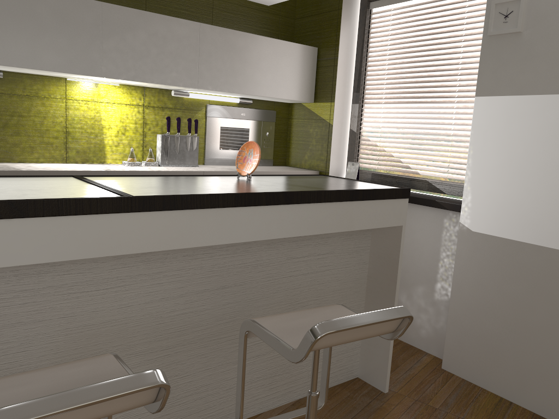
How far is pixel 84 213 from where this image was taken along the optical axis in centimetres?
151

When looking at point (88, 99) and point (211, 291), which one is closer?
point (211, 291)

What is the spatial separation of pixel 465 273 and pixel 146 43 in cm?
239

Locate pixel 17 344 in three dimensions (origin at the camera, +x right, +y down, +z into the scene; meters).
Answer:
(-0.89, 0.46, 1.65)

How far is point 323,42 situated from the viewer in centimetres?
383

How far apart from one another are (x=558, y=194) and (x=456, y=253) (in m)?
0.67

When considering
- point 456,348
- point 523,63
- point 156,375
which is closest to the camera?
point 156,375

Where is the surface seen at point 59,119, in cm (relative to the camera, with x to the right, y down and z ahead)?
(-141, -58, 310)

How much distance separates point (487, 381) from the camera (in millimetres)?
2752

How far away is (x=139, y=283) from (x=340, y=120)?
7.96 ft

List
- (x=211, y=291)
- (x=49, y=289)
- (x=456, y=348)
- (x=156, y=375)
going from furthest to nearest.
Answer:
(x=456, y=348)
(x=211, y=291)
(x=49, y=289)
(x=156, y=375)

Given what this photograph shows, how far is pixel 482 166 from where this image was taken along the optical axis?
272 cm

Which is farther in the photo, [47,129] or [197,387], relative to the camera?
[47,129]

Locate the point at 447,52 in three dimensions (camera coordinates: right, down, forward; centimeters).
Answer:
(111, -104, 320)

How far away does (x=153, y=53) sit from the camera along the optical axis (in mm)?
3065

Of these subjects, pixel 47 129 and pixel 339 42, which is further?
pixel 339 42

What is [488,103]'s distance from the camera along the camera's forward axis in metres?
2.67

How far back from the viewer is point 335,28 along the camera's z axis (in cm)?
373

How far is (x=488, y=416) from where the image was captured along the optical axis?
249 centimetres

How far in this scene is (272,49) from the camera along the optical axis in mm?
3604

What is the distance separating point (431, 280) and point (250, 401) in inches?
57.8

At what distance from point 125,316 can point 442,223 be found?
2.05 meters

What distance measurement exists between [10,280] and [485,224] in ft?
7.67
